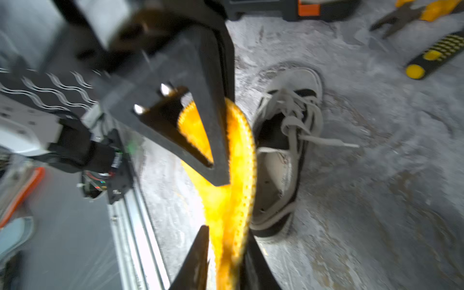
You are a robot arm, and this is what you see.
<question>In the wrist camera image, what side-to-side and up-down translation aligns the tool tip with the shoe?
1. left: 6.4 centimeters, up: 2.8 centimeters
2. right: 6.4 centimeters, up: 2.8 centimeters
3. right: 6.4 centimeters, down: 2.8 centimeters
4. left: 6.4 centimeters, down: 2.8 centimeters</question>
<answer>2. right: 6.4 centimeters, up: 2.8 centimeters</answer>
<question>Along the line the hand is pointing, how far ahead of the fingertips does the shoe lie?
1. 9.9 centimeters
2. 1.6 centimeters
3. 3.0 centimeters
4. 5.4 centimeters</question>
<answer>1. 9.9 centimeters</answer>
